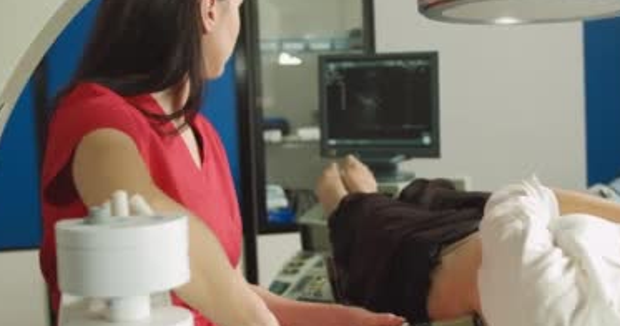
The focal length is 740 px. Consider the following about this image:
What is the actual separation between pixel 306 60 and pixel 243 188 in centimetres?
71

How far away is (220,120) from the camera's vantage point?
132 inches

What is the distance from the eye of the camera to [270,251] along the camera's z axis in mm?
3448

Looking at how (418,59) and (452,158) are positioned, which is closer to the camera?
(418,59)

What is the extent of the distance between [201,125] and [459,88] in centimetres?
245

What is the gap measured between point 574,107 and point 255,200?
1583 millimetres

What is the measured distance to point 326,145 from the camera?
9.39 ft

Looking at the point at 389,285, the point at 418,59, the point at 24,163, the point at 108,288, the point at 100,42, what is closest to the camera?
the point at 108,288

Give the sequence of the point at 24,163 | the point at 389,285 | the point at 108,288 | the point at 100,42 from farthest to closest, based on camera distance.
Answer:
the point at 24,163 > the point at 389,285 > the point at 100,42 > the point at 108,288

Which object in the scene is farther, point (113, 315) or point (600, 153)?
point (600, 153)

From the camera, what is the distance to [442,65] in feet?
11.3

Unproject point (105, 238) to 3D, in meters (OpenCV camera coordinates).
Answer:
(-0.12, 0.05, 0.47)

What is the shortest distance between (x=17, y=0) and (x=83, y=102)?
307 millimetres

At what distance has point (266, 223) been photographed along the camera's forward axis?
346cm

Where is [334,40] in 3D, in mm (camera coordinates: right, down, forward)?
(123, -597, 3617)

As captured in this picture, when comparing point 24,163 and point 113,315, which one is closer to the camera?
point 113,315

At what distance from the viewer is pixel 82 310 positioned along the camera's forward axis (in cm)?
55

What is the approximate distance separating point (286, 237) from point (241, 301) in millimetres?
2755

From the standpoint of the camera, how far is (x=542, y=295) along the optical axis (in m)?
1.01

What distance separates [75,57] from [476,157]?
1852 mm

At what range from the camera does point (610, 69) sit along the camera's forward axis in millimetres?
3541

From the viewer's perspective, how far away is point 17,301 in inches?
131

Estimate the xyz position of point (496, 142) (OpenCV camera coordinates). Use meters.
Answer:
(0.88, -0.10, 3.47)
